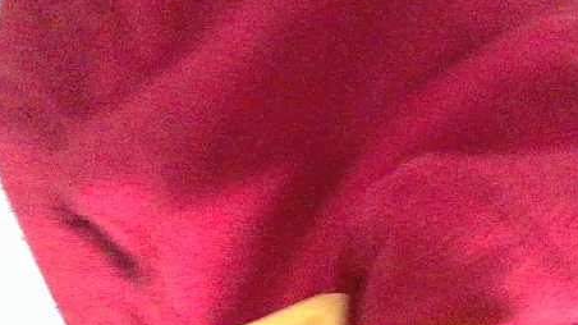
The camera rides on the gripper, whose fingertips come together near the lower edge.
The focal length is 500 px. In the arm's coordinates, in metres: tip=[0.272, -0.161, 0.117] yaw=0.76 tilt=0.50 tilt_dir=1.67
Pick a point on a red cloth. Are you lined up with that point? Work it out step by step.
Red cloth: at (296, 65)
Where the gripper would land: (296, 239)
Error right in the picture ≈ 0.002 m
Error up in the picture ≈ 0.051 m
Picture right, in the arm's axes = (cos(yaw), sin(yaw)) = (cos(0.76), sin(0.76)) = (0.725, 0.689)
Picture up, in the arm's axes = (-sin(yaw), cos(yaw)) = (-0.689, 0.725)
Move = error right × picture right + error up × picture up = 0.002 × (0.725, 0.689) + 0.051 × (-0.689, 0.725) = (-0.034, 0.038) m
Target = tip + move = (0.272, -0.161) + (-0.034, 0.038) = (0.238, -0.123) m
Length of the move = √((-0.034)² + 0.038²) = 0.051 m
Lined up (within 0.02 m)? 0.051 ≥ 0.02, so no
